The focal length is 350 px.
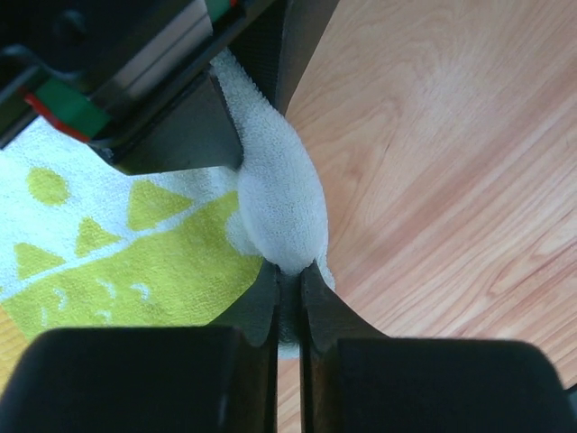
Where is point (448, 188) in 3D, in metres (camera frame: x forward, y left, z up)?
(0.140, -0.061, 0.012)

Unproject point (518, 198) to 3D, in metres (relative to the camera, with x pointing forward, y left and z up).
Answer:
(0.140, -0.090, 0.008)

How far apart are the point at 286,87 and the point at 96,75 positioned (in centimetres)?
6.1

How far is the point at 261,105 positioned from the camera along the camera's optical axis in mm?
107

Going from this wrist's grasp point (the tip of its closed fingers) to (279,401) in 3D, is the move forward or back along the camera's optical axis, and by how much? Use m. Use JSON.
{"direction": "forward", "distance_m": 0.041}

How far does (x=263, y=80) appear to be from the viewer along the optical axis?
92 millimetres

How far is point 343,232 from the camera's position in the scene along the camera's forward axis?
14.9 centimetres

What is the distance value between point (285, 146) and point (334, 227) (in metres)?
0.05

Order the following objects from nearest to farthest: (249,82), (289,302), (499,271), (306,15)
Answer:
1. (306,15)
2. (249,82)
3. (289,302)
4. (499,271)

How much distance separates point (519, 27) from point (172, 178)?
0.13m

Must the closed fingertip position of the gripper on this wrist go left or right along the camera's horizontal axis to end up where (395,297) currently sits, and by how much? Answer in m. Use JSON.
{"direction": "right", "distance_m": 0.047}

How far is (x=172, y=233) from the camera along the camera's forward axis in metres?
0.15

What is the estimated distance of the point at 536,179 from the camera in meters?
0.14

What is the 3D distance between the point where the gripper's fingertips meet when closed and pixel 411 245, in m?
0.05

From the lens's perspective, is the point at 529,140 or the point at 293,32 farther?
the point at 529,140

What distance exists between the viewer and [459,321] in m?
0.16

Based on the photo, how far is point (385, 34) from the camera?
12.0 cm

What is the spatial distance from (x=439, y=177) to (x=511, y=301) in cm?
7.1

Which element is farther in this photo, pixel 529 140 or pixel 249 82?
pixel 529 140

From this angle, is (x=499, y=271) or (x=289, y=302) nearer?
(x=289, y=302)

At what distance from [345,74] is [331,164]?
33mm

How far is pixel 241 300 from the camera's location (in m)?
0.10

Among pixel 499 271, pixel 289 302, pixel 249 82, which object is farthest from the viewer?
pixel 499 271

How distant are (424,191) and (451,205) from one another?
1.3cm

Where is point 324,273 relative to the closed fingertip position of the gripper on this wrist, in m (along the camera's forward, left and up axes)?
(-0.014, -0.012, -0.001)

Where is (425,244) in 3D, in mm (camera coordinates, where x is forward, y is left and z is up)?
(150, -56, -11)

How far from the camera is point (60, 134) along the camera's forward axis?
13.0 cm
